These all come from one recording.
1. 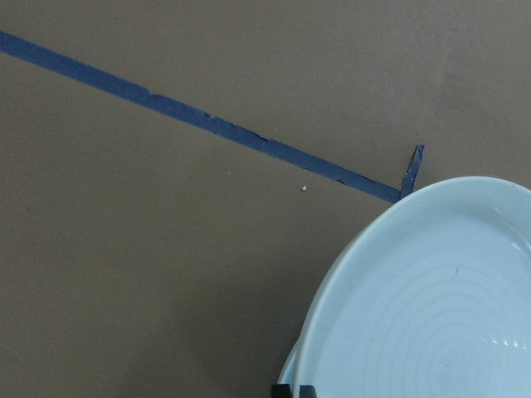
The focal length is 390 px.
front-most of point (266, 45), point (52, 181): point (52, 181)
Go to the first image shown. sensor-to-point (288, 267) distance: 23 centimetres
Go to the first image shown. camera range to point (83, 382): 19 centimetres
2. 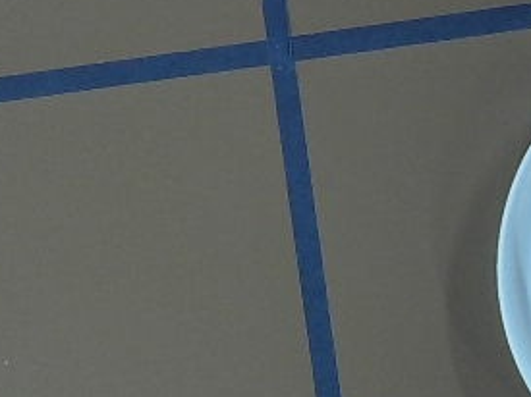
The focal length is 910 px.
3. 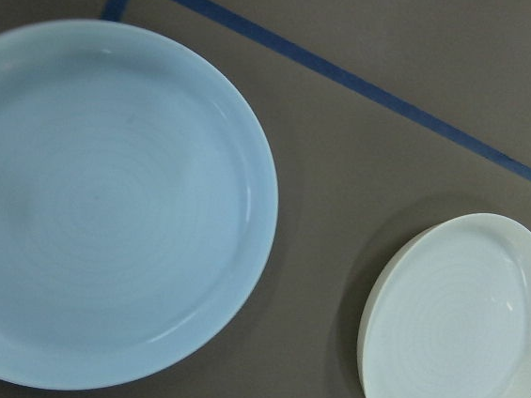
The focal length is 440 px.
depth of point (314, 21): 27 centimetres
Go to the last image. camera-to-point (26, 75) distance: 21 centimetres
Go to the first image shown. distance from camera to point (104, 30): 20 centimetres
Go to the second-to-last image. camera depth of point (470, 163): 37 centimetres
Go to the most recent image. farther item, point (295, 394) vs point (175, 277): point (295, 394)
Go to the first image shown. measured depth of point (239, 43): 23 centimetres
